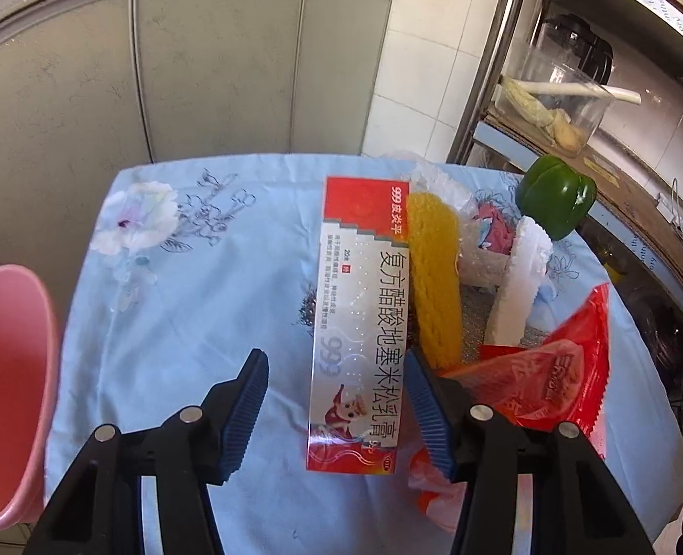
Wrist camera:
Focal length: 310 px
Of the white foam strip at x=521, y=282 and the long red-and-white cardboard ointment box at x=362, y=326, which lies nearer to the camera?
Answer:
The long red-and-white cardboard ointment box
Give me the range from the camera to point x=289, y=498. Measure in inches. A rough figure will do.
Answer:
5 in
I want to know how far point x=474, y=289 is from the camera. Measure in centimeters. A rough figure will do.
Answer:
21 cm
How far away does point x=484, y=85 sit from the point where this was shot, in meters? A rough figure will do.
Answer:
0.40 m
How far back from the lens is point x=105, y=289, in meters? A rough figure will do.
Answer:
0.17 m
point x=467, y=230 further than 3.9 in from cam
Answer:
Yes
